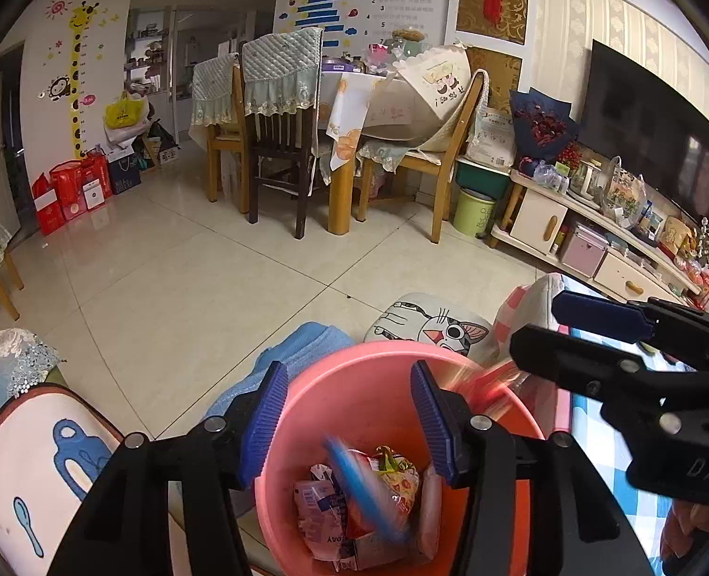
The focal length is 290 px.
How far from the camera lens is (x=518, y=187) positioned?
4.135 feet

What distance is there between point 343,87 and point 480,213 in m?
0.988

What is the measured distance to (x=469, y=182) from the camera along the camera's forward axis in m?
1.453

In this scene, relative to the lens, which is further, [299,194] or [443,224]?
[443,224]

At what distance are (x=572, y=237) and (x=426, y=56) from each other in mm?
1094

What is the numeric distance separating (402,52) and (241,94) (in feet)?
2.439

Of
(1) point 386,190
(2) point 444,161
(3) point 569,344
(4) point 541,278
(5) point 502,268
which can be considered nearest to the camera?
(3) point 569,344

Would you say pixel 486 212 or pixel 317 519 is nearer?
pixel 317 519

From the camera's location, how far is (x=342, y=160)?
1.162 metres

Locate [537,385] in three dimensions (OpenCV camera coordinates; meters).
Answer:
(0.253, 0.132, 0.324)

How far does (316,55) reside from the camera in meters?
0.768

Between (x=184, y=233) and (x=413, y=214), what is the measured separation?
1.319 meters

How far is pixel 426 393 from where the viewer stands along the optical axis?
9.5 cm

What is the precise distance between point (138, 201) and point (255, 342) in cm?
179.1

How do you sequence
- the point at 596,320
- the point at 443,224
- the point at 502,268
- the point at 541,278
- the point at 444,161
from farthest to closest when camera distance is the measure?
the point at 443,224
the point at 502,268
the point at 444,161
the point at 541,278
the point at 596,320

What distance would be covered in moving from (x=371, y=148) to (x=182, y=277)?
40.72 inches

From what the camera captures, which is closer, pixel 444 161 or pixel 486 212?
pixel 444 161

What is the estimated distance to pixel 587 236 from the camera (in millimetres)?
1096

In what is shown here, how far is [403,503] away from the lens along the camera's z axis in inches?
9.46

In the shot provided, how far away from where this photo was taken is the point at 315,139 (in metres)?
1.065

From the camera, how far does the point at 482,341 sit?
1.862 ft

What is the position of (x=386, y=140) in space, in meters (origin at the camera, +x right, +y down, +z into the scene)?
(0.157, -0.715, 1.266)

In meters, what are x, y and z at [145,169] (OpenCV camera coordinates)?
(-2.119, -1.227, 2.198)
